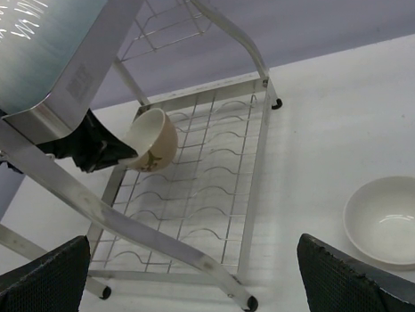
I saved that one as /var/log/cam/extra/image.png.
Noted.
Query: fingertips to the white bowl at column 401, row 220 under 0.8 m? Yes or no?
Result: yes
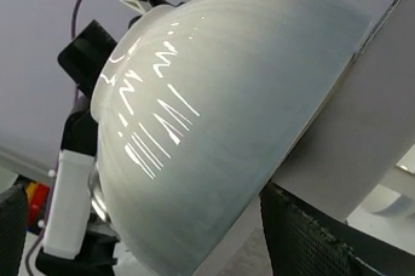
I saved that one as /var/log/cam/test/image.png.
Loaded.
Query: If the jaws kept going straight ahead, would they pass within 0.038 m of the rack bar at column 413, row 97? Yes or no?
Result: no
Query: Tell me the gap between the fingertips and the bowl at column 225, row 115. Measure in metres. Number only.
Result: 0.037
